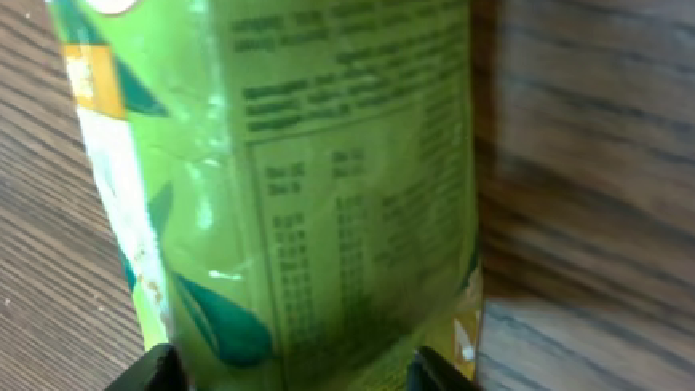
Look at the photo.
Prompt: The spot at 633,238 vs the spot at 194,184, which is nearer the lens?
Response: the spot at 194,184

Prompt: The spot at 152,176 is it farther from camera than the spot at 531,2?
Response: no

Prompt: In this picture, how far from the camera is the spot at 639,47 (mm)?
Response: 89 mm

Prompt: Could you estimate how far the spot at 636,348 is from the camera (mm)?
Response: 105 mm

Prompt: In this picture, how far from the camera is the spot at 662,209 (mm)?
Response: 96 mm

